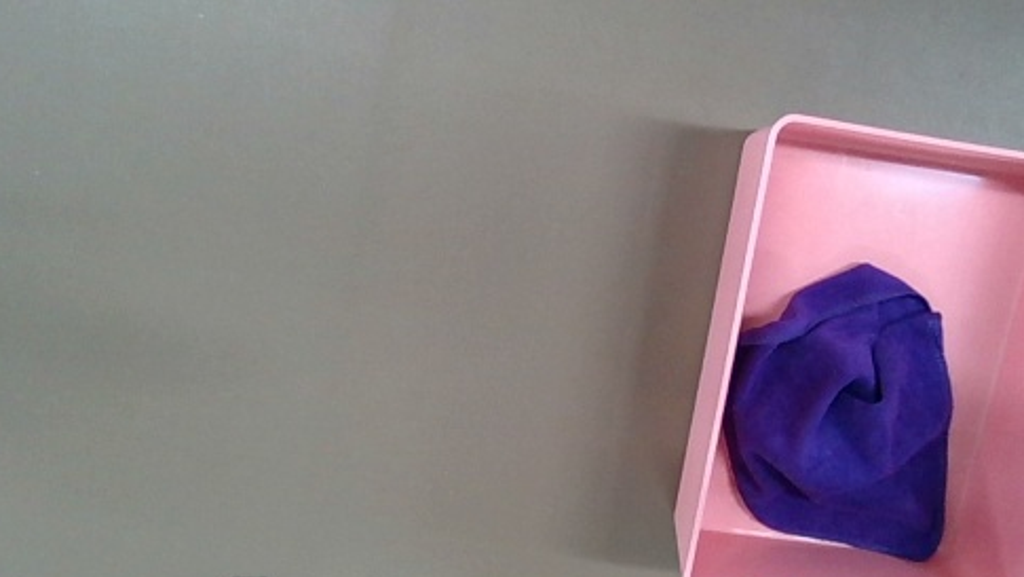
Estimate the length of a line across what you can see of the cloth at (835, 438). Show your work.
True size ≈ 21.0 cm
Edges: (828, 539), (849, 267)
Size in pixels = √((849 - 828)² + (539 - 267)²) = 273 px
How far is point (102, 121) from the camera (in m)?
0.554
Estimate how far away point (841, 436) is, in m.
0.573
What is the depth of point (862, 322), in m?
0.582
